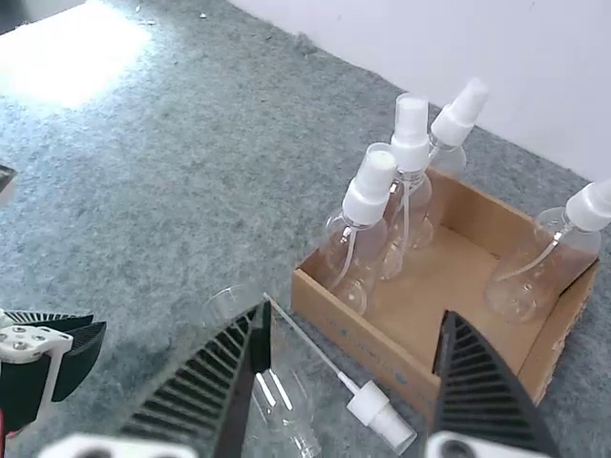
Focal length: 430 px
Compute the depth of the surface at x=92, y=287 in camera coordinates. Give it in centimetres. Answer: 32.8 centimetres
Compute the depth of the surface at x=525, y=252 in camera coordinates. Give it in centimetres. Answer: 29.9 centimetres
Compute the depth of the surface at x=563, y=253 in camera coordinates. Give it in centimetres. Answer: 27.2 centimetres
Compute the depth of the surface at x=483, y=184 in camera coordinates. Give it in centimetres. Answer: 42.5 centimetres
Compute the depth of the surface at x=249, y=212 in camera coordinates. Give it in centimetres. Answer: 38.0 centimetres
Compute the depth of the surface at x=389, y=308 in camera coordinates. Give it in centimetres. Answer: 32.2 centimetres
